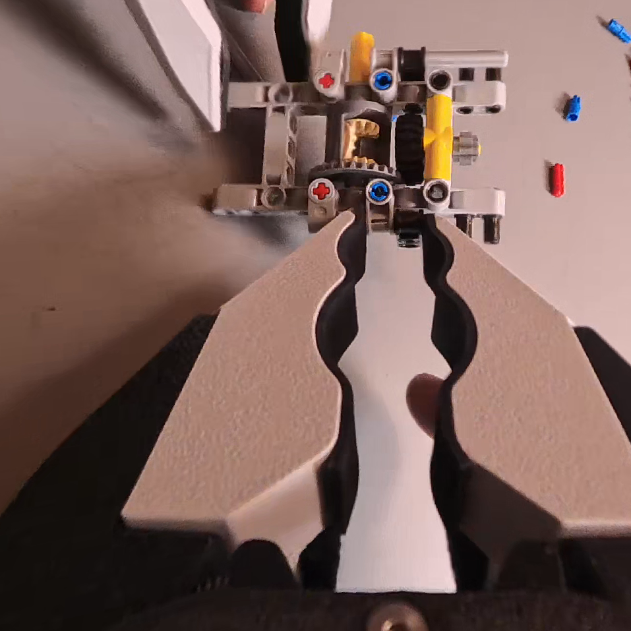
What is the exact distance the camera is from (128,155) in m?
0.166

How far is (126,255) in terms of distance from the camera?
0.159 meters

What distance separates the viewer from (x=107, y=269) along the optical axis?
157 mm

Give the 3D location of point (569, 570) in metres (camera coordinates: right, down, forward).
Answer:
(0.030, 0.030, 0.062)

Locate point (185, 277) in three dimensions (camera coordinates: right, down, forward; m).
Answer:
(-0.036, -0.013, 0.161)

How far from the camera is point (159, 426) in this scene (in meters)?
0.081

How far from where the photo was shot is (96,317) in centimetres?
15.3

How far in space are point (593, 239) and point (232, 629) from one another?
20.9cm

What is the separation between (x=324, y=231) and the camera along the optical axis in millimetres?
121

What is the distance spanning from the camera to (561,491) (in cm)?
6.5

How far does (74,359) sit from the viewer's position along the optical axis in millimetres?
149

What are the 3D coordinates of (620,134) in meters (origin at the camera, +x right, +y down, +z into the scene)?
(0.150, -0.090, 0.233)

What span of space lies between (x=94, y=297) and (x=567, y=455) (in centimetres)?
12.7

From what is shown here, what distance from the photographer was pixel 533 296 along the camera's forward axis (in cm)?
9.6
